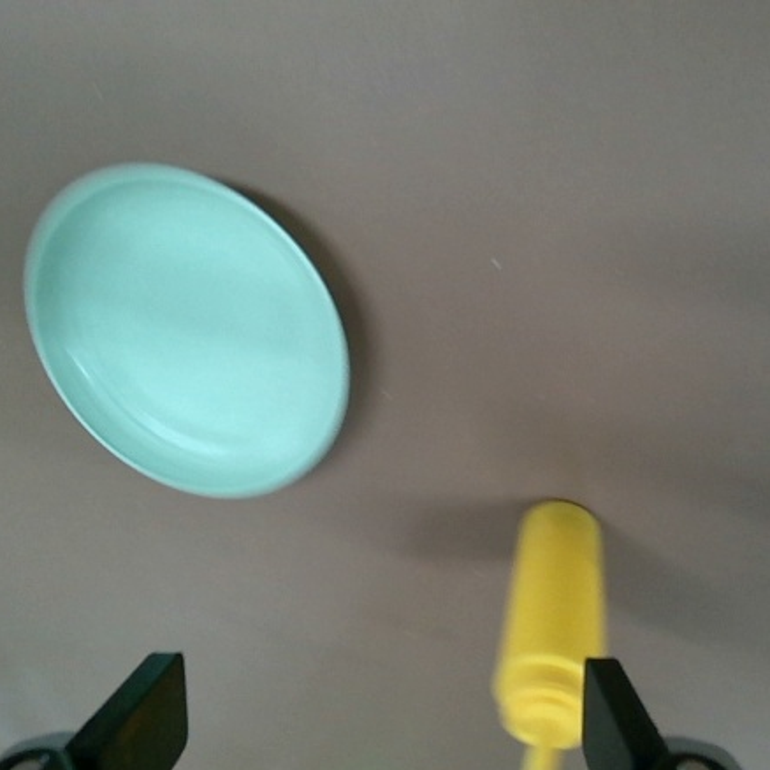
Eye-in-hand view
Relative to where the jaws point in the wrist view, the mint green plate seen at (188, 329) is 88 mm up.
The lateral shift required before the jaws line up with the mint green plate seen at (188, 329) is 136 mm left.
In the photo, the yellow squeeze bottle seen at (556, 605) is found to the right of the gripper.
To be level with the yellow squeeze bottle seen at (556, 605), the gripper must still advance 165 mm.
In the gripper's forward direction, the gap from the tips to the mint green plate seen at (188, 329) measures 260 mm.
